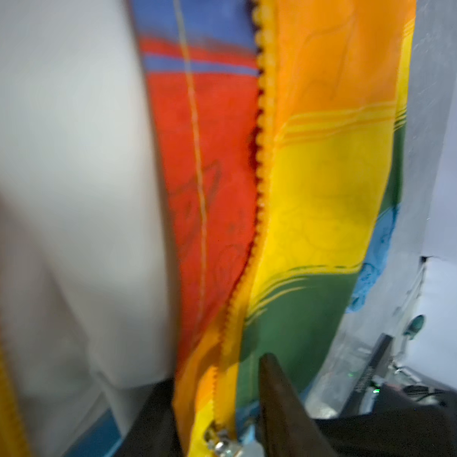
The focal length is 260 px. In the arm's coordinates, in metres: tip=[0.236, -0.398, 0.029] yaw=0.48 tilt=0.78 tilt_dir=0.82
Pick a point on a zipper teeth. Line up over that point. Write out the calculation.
Zipper teeth: pixel (231, 341)
Going straight down, the gripper lands at: (213, 373)
Offset right in the image ≈ -0.001 m
Offset up in the image ≈ 0.017 m
Image right, in the arm's axes = (cos(yaw), sin(yaw)) = (cos(0.48), sin(0.48)) = (0.887, 0.462)
Image up, in the arm's axes = (-sin(yaw), cos(yaw)) = (-0.462, 0.887)
Move = offset right × image right + offset up × image up = -0.001 × (0.887, 0.462) + 0.017 × (-0.462, 0.887) = (-0.009, 0.015) m
New position = tip + move = (0.236, -0.398) + (-0.009, 0.015) = (0.227, -0.383) m
Distance to move = √((-0.009)² + 0.015²) = 0.017 m
Already lined up (within 0.02 m)? 0.017 < 0.02, so yes
